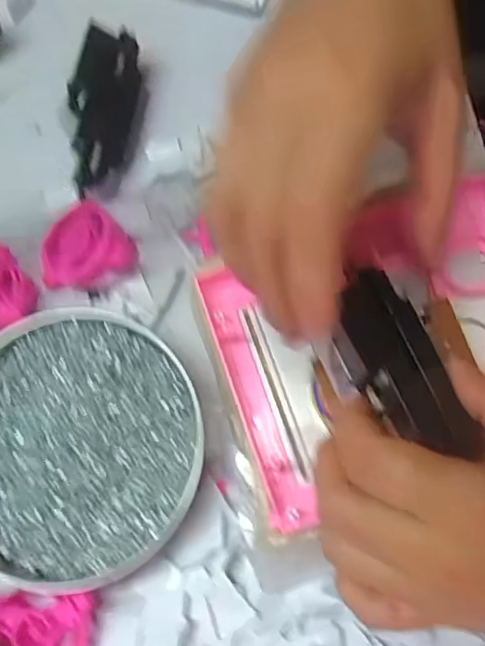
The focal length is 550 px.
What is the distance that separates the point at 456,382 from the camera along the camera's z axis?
0.716ft

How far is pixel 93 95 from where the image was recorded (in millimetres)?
350

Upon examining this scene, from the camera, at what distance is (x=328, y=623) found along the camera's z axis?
0.816ft

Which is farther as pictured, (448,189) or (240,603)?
(240,603)

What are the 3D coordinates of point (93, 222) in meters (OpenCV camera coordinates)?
(-0.083, -0.054, 0.331)

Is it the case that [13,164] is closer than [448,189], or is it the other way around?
[448,189]

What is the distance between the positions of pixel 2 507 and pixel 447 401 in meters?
0.227

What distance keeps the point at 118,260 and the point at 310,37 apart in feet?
0.558

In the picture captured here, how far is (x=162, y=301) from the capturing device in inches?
12.88

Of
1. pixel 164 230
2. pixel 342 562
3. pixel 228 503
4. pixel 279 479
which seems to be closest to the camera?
pixel 342 562

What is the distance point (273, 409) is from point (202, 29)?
0.856 ft

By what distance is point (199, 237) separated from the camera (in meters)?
0.335

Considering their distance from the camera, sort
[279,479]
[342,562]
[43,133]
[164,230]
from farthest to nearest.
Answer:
[43,133] → [164,230] → [279,479] → [342,562]

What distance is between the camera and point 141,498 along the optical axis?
0.912 ft

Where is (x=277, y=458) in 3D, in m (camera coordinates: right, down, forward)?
(0.017, 0.066, 0.257)

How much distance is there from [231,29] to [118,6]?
3.10 inches

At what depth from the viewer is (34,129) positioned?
1.244 ft

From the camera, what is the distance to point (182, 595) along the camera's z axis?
26.5 cm

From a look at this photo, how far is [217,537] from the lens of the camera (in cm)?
27.2

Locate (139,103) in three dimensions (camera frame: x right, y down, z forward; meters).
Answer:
(-0.062, -0.132, 0.373)

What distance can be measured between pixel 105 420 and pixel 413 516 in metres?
0.178

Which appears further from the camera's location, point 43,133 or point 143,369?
point 43,133

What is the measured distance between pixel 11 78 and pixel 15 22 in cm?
4.4
